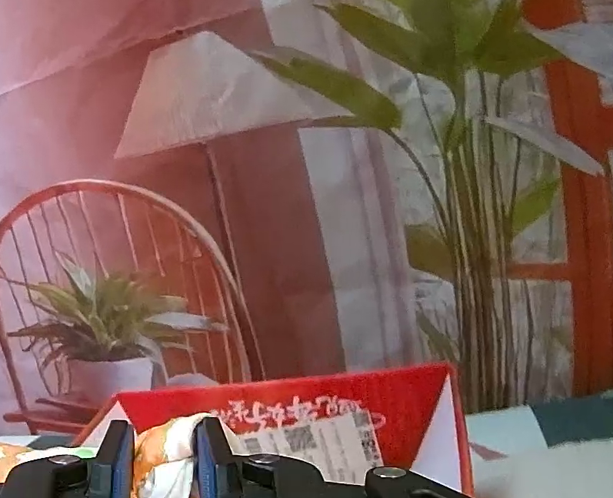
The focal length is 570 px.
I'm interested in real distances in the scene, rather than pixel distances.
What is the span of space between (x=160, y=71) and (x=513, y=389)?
1.881 feet

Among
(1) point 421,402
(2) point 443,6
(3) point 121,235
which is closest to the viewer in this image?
(1) point 421,402

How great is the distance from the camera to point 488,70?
0.584m

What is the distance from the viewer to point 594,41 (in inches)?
21.56

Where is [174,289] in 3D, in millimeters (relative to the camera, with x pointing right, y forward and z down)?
(-169, 727, 51)

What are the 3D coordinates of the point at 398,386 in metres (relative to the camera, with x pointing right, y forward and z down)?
(0.076, 0.450, 0.107)

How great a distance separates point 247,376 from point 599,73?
22.69 inches

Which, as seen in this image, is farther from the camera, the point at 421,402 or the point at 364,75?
the point at 364,75

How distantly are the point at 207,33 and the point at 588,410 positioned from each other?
0.587 m

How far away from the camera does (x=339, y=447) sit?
469 mm

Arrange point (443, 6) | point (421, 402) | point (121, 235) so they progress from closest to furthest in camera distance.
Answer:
point (421, 402) < point (443, 6) < point (121, 235)

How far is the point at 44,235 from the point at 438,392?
569mm

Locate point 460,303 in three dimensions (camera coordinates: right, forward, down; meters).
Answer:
(0.184, 0.665, 0.061)

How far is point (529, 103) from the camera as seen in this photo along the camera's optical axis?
0.585 m

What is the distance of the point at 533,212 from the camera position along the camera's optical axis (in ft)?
2.021

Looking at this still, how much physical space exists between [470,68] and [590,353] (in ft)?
1.173

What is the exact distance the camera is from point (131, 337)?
0.762 meters

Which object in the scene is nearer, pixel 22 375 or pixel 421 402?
pixel 421 402

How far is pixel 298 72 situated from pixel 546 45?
0.281m

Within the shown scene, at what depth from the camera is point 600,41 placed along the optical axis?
546 millimetres

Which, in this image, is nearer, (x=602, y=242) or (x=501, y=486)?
(x=501, y=486)

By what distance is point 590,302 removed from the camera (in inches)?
24.63

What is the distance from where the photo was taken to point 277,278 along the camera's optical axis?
70.1cm
